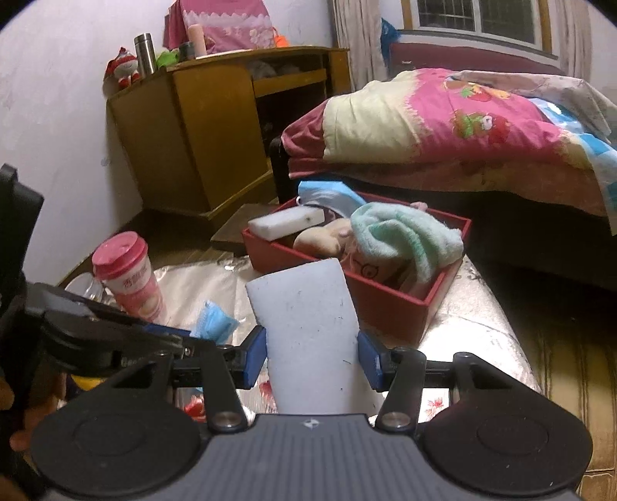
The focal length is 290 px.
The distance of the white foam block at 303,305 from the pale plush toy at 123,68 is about 47 in.
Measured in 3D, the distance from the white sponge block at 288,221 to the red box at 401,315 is 8 in.
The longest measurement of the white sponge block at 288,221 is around 4 in.
